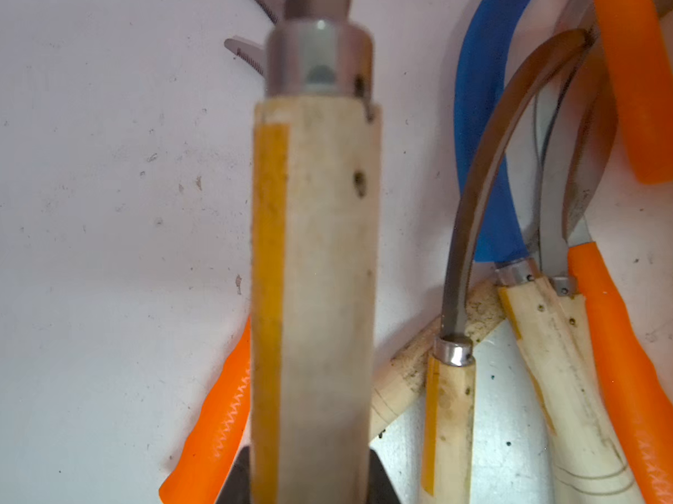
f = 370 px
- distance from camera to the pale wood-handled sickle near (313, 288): 5.4 centimetres
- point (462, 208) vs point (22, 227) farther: point (22, 227)
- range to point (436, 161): 21.2 centimetres
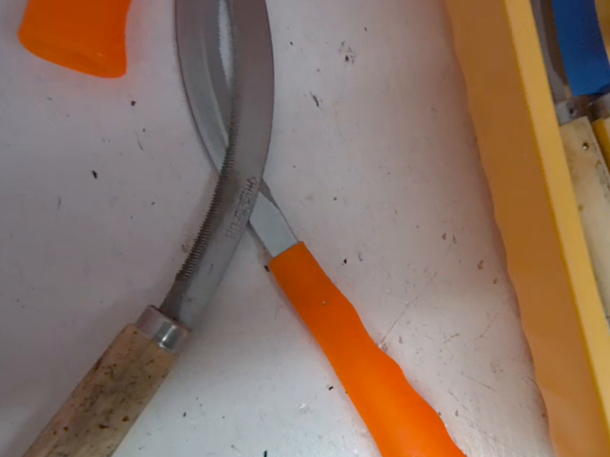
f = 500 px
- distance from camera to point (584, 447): 15.8 centimetres
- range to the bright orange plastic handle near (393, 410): 18.2 centimetres
